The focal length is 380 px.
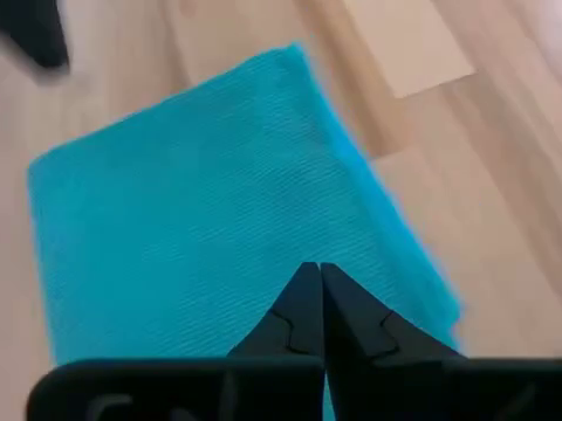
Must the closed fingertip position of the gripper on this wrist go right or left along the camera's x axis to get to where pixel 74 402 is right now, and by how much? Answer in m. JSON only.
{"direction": "left", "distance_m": 0.034}

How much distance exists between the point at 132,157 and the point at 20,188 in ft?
0.22

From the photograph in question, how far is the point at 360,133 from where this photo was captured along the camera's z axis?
7.01 inches

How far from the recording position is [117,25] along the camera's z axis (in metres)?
0.23

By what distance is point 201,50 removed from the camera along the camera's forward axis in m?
0.21

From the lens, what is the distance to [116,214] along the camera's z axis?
17.9 centimetres

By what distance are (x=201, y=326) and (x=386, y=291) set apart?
0.08 m

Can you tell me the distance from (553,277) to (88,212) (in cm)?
20.2

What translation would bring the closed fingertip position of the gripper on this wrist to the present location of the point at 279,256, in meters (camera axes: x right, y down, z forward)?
(-0.015, 0.000, 0.052)

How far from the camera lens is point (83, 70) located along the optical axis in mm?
224

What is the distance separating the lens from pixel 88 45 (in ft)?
0.76

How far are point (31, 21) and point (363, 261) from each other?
0.442 ft

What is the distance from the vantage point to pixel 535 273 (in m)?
0.14

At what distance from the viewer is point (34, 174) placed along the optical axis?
0.20 m

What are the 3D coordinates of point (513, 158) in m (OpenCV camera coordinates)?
(0.101, -0.023, 0.162)

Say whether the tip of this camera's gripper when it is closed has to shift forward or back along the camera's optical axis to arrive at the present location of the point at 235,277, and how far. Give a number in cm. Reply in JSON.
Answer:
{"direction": "forward", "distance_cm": 5.1}

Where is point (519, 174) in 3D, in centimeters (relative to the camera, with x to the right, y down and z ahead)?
(10.2, -1.5, 15.9)

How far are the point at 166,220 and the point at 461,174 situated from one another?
132 millimetres

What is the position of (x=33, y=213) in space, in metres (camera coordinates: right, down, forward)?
(-0.122, 0.001, 0.190)

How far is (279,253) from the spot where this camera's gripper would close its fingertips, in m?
0.05

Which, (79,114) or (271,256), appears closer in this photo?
(271,256)

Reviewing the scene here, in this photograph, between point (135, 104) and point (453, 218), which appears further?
point (135, 104)

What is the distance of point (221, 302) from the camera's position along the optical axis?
6.20 inches

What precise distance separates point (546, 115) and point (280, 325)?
0.549ft
